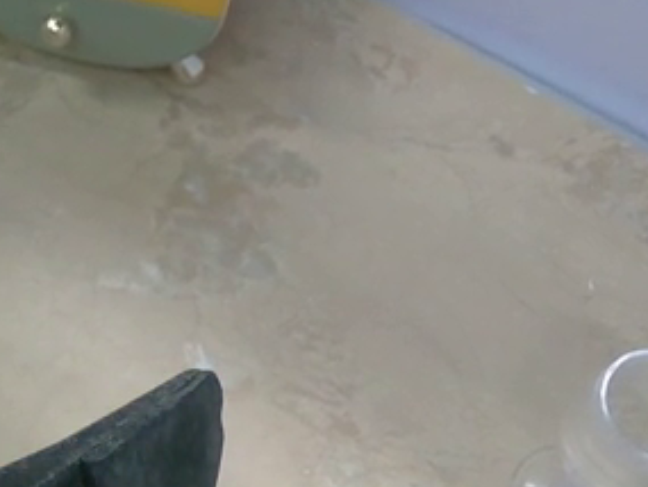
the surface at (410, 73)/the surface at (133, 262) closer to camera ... surface at (133, 262)
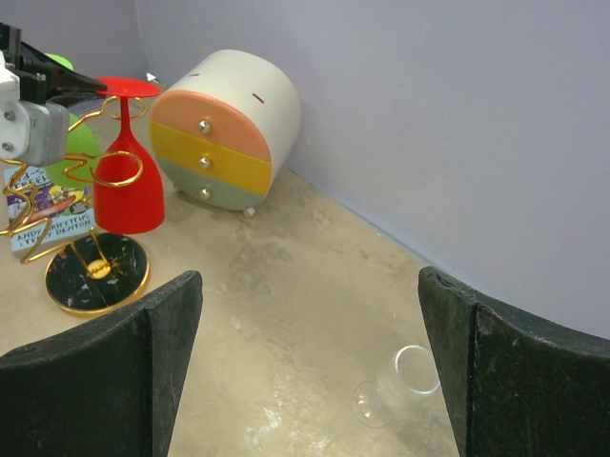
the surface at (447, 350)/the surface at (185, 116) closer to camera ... surface at (447, 350)
